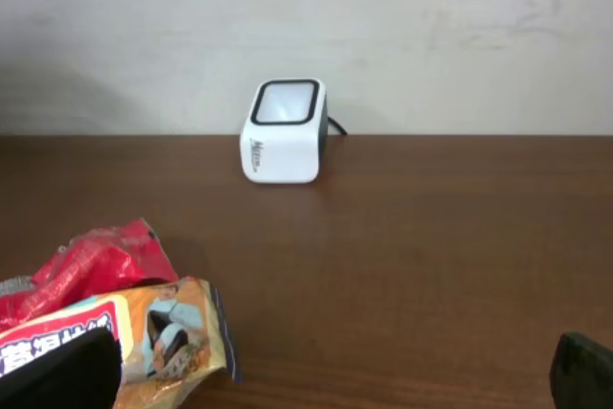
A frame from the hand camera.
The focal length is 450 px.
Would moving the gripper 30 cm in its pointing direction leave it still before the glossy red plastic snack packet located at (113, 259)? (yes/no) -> no
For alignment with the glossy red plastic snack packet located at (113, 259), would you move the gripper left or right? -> left
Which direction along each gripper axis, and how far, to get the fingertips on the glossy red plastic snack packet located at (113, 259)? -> left by 16.4 cm, down by 11.5 cm and forward by 20.7 cm
